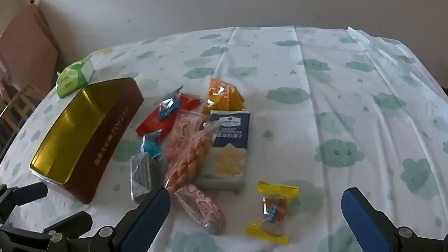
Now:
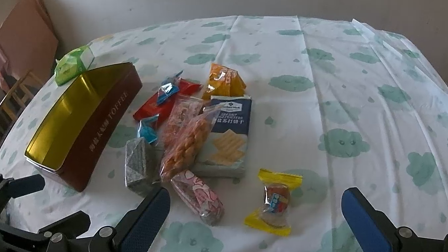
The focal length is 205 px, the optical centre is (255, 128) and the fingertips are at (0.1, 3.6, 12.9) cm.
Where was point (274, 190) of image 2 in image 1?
[272, 202]
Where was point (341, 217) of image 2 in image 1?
[339, 222]
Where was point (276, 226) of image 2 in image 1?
[275, 234]
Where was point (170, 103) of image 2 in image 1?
[172, 118]
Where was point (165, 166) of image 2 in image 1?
[169, 180]
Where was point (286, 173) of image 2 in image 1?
[283, 184]
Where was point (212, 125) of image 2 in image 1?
[213, 141]
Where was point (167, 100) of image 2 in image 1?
[168, 115]
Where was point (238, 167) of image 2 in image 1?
[238, 179]
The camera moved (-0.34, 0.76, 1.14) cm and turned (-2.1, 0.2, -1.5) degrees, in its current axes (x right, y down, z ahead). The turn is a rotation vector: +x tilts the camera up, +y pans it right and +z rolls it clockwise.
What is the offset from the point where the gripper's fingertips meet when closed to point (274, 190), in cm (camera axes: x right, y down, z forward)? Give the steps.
In image 1: (272, 202)
Lens distortion: small
Without the rotation = (272, 202) rotated by (2.1, -0.2, 1.5) degrees = (269, 194)
Disparity in x = 269 - 274 = -5 px, too small to triangulate
Depth by eye ≈ 17.7 cm
Right of the camera ≈ 1.8 cm
Down from the camera ≈ 5.6 cm
Offset = (right, down, depth) - fingertips = (1.8, 5.6, 17.7) - (0.1, 3.6, 12.9) = (1.7, 2.0, 4.8) cm
Between the fingers? no
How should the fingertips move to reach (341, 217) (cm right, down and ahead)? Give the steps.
In image 1: (339, 222)
Lens distortion: too large to triangulate
Depth by eye ≈ 17.5 cm
Right of the camera ≈ 8.6 cm
Down from the camera ≈ 8.8 cm
Offset = (right, down, depth) - fingertips = (8.6, 8.8, 17.5) - (0.1, 3.6, 12.9) = (8.5, 5.2, 4.6) cm
Between the fingers? no
